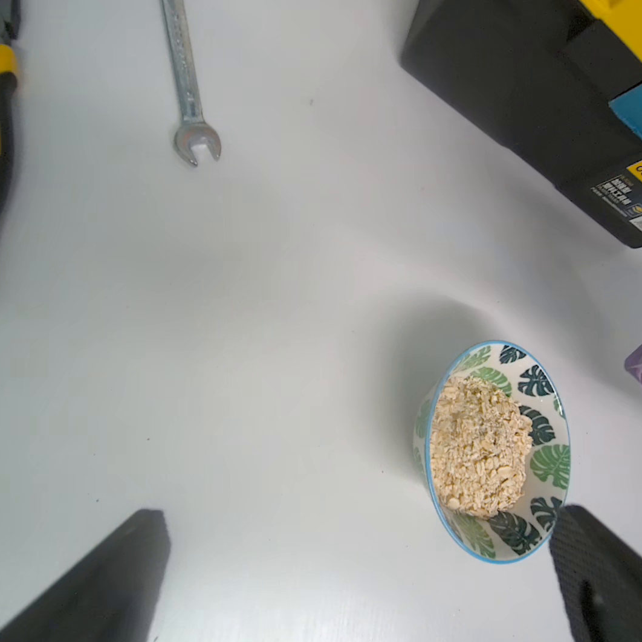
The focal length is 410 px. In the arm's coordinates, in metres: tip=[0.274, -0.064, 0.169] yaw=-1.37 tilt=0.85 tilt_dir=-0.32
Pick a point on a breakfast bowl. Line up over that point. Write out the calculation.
Breakfast bowl: at (547, 467)
Where the gripper would land: (219, 451)
Offset right in the image ~ 0.203 m
Offset up in the image ~ -0.016 m
Image right, in the arm's axes = (cos(yaw), sin(yaw)) = (cos(-1.37), sin(-1.37)) = (0.199, -0.980)
Image up, in the arm's axes = (-sin(yaw), cos(yaw)) = (0.980, 0.199)
Move = offset right * image right + offset up * image up = 0.203 * (0.199, -0.980) + (-0.016) * (0.980, 0.199) = (0.025, -0.202) m
New position = tip + move = (0.274, -0.064) + (0.025, -0.202) = (0.299, -0.266) m
Distance to move = sqrt(0.025**2 + (-0.202)**2) = 0.204 m
Lined up to begin with (within 0.02 m)? 0.204 >= 0.02, so no
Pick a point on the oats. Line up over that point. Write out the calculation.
Oats: at (477, 447)
Where the gripper would land: (219, 451)
Offset right in the image ~ 0.152 m
Offset up in the image ~ -0.002 m
Image right, in the arm's axes = (cos(yaw), sin(yaw)) = (cos(-1.37), sin(-1.37)) = (0.199, -0.980)
Image up, in the arm's axes = (-sin(yaw), cos(yaw)) = (0.980, 0.199)
Move = offset right * image right + offset up * image up = 0.152 * (0.199, -0.980) + (-0.002) * (0.980, 0.199) = (0.028, -0.149) m
New position = tip + move = (0.274, -0.064) + (0.028, -0.149) = (0.302, -0.213) m
Distance to move = sqrt(0.028**2 + (-0.149)**2) = 0.152 m
Lined up to begin with (within 0.02 m)? 0.152 >= 0.02, so no
